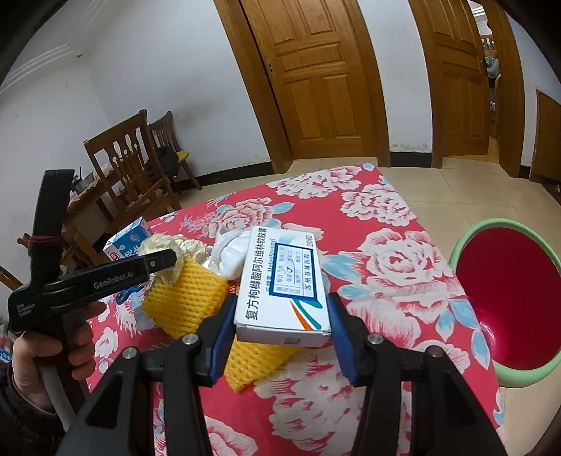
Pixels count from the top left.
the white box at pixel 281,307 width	4.7 cm
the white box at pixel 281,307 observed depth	10.6 cm
